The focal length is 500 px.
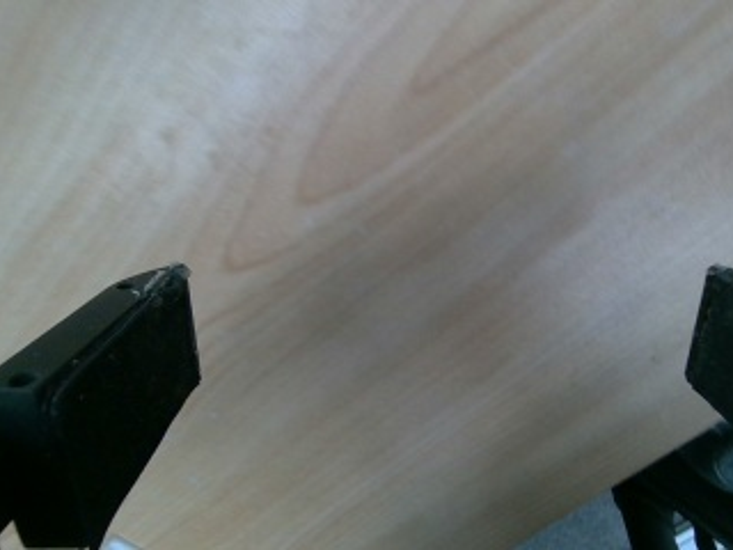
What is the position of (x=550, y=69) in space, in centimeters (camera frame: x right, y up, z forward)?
(4.3, 4.7, 11.2)

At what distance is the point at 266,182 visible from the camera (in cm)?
12.9

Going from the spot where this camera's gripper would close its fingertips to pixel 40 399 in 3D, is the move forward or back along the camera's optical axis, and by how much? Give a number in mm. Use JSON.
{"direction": "back", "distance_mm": 53}

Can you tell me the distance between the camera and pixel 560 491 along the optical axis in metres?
0.150

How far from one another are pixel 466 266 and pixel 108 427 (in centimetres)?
9.0

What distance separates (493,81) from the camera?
11.5 centimetres

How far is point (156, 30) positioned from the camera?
0.391 feet

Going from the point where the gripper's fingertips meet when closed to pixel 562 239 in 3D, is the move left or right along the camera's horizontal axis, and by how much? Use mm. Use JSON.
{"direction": "right", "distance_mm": 35}

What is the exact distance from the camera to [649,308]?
12.7cm

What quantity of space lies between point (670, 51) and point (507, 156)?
0.042 metres

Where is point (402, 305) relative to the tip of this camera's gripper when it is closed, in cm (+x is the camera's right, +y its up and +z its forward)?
(-0.5, -0.6, 2.5)

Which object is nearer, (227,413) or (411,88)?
(411,88)

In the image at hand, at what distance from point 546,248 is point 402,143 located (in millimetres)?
45

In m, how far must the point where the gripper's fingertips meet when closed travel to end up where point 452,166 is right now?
0.032

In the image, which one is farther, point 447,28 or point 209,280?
point 209,280

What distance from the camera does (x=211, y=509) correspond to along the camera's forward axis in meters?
0.169

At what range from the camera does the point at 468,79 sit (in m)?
0.115

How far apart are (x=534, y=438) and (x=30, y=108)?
0.535 feet

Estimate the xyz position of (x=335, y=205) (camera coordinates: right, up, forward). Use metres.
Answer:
(-0.008, 0.018, 0.128)

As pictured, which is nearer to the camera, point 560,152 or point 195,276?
point 560,152

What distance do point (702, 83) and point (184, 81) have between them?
122 mm

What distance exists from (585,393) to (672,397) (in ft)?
0.079

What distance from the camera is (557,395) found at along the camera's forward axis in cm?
13.9

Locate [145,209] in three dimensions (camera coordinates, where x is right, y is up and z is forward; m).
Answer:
(-0.059, 0.017, 0.135)

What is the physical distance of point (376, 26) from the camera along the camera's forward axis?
114 millimetres
